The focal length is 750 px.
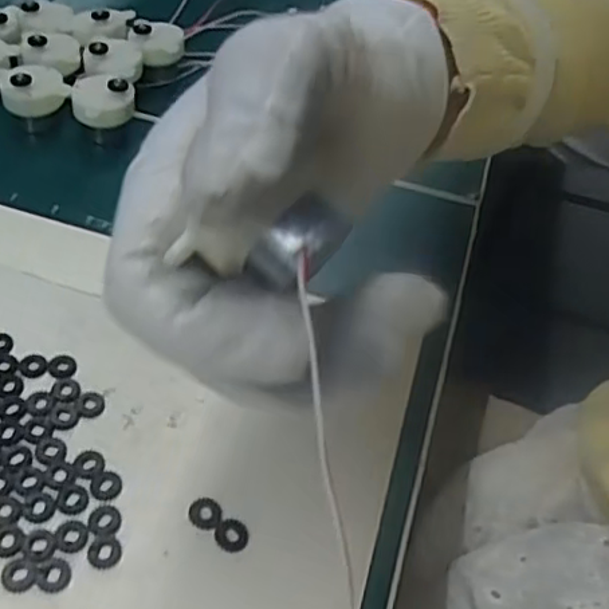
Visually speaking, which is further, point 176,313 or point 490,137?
point 490,137

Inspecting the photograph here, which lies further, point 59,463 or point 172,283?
point 59,463

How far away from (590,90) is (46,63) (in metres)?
0.27

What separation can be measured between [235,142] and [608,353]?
115.8 centimetres

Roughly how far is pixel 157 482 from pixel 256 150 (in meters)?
0.15

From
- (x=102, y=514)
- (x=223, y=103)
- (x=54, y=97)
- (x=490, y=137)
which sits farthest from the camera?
(x=54, y=97)

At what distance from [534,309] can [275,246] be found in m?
1.05

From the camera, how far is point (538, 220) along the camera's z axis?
1.04m

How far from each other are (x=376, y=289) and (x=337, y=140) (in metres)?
0.04

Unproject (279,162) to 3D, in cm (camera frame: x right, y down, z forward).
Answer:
(-0.5, -2.7, 14.0)

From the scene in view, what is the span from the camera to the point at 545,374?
1.21 meters

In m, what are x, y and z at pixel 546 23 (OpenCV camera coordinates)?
(0.087, -0.102, 0.274)

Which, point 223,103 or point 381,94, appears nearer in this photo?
point 223,103

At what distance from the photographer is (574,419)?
16.65 inches

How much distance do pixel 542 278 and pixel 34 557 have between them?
3.219 feet

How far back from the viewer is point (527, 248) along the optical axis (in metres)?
1.07

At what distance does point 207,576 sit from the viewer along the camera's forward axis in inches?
9.36

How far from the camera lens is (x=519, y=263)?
3.588 ft

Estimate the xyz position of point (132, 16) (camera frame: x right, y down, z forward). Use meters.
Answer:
(-0.100, -0.167, 0.418)

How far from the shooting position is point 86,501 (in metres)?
0.25

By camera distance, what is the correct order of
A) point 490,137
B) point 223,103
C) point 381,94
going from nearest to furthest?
point 223,103
point 381,94
point 490,137

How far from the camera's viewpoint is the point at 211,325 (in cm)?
15.8

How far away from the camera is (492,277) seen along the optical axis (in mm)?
1110
